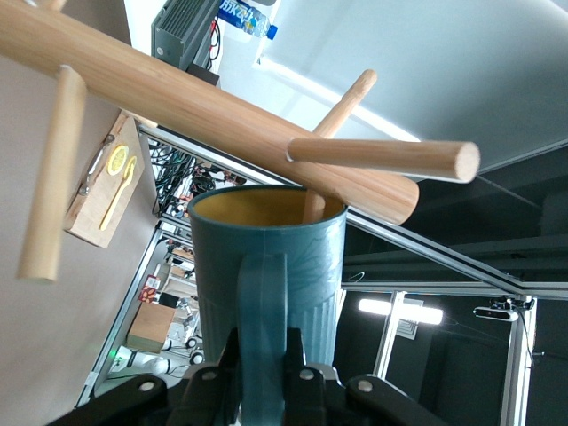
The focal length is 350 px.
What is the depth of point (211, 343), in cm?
16.2
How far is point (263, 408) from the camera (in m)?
0.128
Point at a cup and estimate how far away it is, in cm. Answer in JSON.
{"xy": [269, 266], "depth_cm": 12.4}
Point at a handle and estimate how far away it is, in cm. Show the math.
Position in the image: (263, 283)
Edge pixels: (239, 339), (285, 339)
Span in the image = 285 - 239 = 46 px
Physical span ~ 1.6 cm
Depth = focal length * physical span / span in the image = 350 * 1.6 / 46 = 12.2 cm
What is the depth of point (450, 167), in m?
0.085
